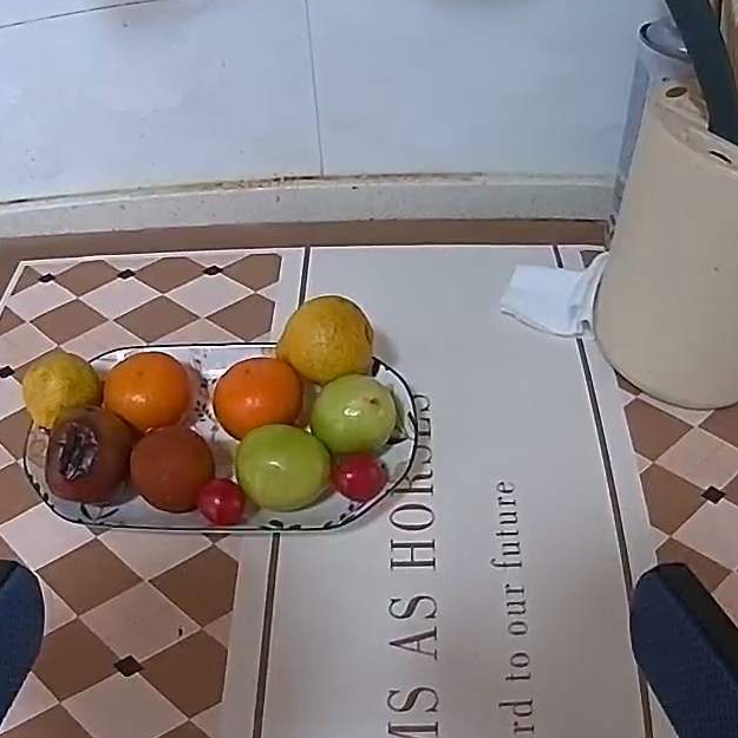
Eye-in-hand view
(1) How wide do my fingers need to spread to hold the brown fruit at (171, 462)? I need it in mm.
Solution: 50
(2) Q: distance between the patterned oval plate at (204, 360) and the brown fruit at (171, 462)? I need it in mm.
Solution: 123
